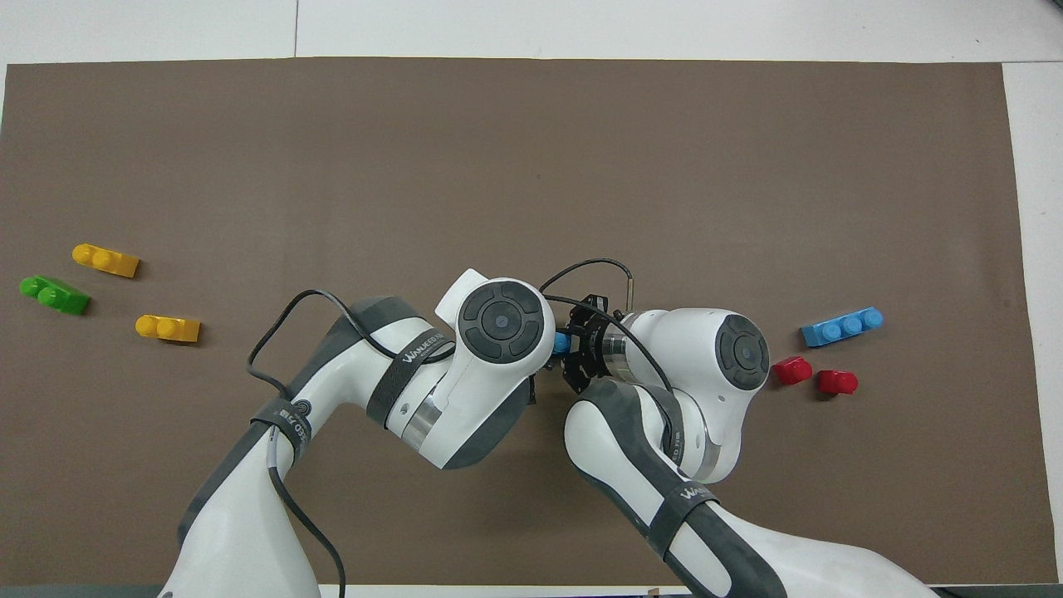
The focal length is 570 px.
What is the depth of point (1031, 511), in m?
0.816
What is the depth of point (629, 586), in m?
0.814
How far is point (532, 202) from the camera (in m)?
0.878
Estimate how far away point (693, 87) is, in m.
0.893
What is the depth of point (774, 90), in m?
0.890
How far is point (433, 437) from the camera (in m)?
0.476
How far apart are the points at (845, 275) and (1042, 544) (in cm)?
46.6
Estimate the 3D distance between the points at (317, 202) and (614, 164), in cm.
46.2
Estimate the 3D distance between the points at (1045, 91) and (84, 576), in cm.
160.9
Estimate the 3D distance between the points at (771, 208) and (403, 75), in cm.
60.8
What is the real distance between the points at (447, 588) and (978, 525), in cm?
76.7
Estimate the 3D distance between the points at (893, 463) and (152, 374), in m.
1.099
